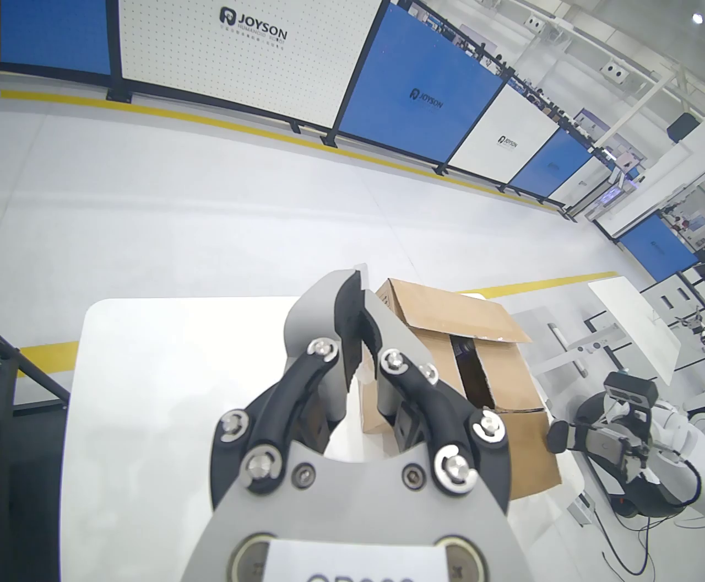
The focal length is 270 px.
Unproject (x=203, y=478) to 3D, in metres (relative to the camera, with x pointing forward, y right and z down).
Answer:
(0.347, -0.212, 0.258)

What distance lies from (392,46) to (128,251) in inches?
84.61

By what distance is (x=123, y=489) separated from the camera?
30.1cm

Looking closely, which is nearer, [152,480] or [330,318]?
[330,318]

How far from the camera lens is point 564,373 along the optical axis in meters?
1.874

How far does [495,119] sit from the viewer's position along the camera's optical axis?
2555 mm

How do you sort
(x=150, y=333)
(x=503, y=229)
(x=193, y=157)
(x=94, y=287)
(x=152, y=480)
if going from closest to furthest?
(x=152, y=480), (x=150, y=333), (x=94, y=287), (x=193, y=157), (x=503, y=229)

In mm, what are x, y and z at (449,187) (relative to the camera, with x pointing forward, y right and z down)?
(2807, 997, -1118)

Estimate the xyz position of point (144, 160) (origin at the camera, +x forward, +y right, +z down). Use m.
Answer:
(1.374, -1.169, -0.722)

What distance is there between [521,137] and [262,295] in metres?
3.276

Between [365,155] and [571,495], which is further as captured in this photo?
[365,155]

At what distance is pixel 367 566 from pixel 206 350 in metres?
0.469

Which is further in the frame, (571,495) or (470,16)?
(470,16)

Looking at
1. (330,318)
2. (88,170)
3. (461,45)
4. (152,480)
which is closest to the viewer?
(330,318)

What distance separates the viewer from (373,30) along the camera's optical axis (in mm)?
1678

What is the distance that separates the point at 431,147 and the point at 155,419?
9.914 ft

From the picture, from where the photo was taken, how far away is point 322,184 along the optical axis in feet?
6.236

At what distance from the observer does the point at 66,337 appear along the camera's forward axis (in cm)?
82.5

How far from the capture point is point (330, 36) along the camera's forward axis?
1.643 metres

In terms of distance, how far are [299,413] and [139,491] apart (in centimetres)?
40.8

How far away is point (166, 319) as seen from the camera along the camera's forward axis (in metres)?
0.433

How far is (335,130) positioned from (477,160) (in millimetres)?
1737

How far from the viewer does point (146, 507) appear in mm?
302
